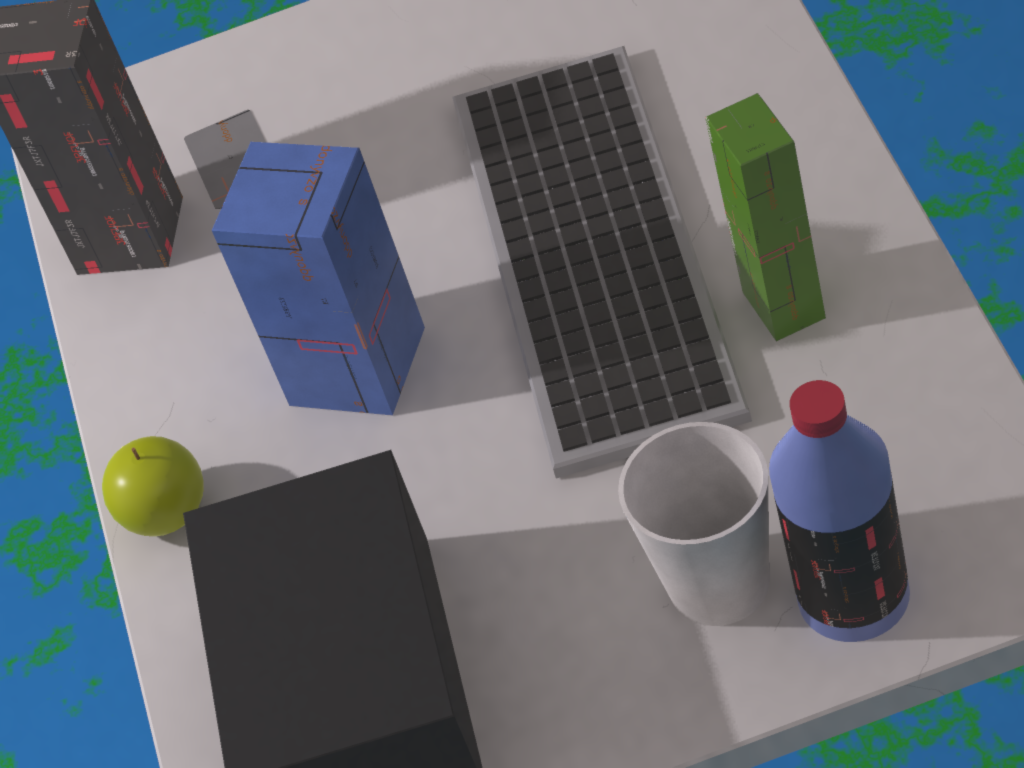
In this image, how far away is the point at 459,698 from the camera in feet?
4.94

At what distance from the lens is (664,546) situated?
147.4cm

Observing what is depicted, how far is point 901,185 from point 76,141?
0.56 meters

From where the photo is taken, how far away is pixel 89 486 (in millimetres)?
2860

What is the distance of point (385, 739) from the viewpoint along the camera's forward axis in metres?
1.44

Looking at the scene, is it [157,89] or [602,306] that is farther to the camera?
[157,89]

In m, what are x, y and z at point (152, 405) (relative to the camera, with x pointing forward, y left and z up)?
(1.758, 0.245, -0.015)

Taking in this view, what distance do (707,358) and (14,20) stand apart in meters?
0.52

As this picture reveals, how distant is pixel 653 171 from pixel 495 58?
19.1 centimetres

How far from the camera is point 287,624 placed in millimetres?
1497

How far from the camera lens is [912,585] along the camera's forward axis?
5.051 ft

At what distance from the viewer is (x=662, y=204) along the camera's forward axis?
1.75 meters

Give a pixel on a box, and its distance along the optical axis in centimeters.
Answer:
[320,276], 160.4 centimeters

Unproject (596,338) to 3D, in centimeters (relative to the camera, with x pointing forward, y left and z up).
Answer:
(169.0, -5.5, 3.0)

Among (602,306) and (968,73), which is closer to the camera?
(602,306)

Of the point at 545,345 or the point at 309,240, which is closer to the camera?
the point at 309,240

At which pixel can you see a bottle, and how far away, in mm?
(839, 518), 1428 mm

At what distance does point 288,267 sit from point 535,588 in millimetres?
252

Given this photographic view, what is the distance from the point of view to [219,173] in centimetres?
188.6
